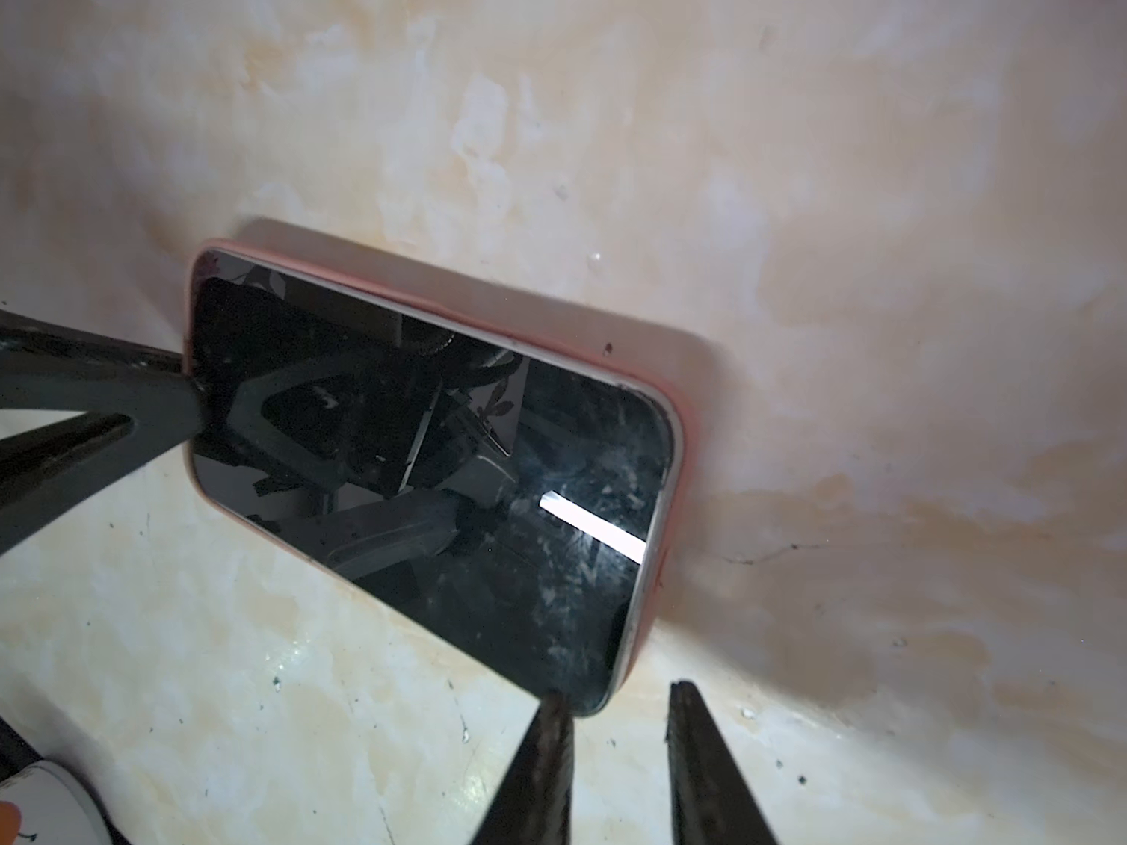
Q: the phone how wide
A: 7.4 centimeters
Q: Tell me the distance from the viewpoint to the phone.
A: 11.8 centimeters
